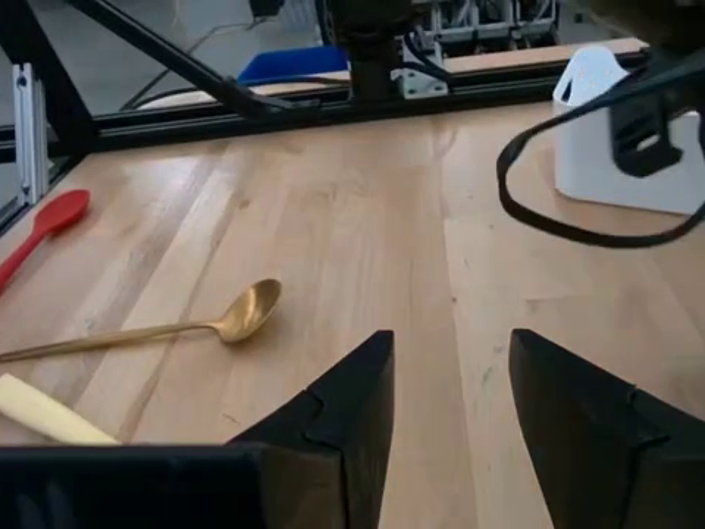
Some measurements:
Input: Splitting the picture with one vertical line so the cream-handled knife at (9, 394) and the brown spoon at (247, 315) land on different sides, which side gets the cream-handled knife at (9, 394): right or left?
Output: left
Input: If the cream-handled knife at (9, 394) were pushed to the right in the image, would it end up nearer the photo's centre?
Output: yes
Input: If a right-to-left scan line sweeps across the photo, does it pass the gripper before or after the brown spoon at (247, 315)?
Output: before
